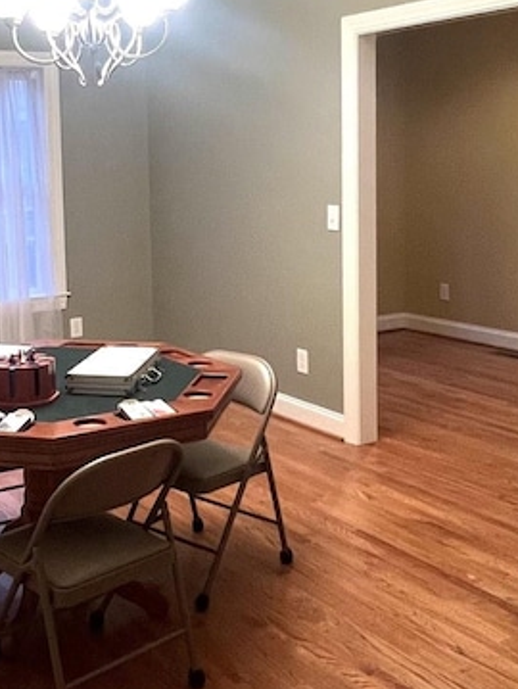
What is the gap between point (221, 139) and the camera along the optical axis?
16.7 ft

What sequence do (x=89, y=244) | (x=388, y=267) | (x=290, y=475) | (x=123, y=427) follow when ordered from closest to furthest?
(x=123, y=427) → (x=290, y=475) → (x=89, y=244) → (x=388, y=267)

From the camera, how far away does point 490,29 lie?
637cm

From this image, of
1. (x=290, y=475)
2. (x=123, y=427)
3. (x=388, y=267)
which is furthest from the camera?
(x=388, y=267)

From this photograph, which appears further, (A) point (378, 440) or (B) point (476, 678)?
(A) point (378, 440)

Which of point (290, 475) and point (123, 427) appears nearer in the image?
point (123, 427)

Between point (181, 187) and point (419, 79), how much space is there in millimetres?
2380

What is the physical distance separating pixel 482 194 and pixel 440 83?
2.92 feet

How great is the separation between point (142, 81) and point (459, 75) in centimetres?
240

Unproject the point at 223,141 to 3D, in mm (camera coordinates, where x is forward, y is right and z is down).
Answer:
(5072, -205, -1154)

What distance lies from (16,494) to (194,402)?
5.48 feet

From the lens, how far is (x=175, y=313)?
576 cm

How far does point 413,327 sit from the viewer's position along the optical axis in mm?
7372

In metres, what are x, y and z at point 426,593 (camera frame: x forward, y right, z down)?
(3.18, 0.53, 0.80)

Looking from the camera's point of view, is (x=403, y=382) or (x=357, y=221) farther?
(x=403, y=382)

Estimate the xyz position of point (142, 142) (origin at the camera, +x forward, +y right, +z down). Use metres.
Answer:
(5.74, -0.75, -1.30)

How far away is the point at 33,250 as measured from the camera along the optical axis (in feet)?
17.9

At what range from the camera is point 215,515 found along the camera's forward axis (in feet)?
12.4

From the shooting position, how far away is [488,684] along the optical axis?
2699 millimetres

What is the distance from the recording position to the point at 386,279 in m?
7.32

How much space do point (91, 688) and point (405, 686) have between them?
0.87 m

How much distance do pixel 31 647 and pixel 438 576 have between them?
4.55 ft

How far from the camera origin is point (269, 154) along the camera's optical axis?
15.6ft
